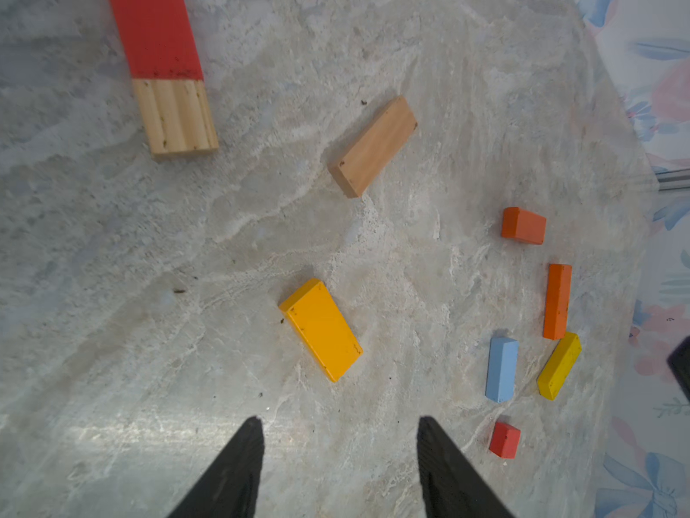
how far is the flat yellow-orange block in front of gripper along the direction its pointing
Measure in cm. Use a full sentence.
In the pointing direction, the distance still to close between the jaws and the flat yellow-orange block is 8.2 centimeters.
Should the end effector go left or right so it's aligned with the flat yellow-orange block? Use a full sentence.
Relative to the gripper, the flat yellow-orange block is on the left.
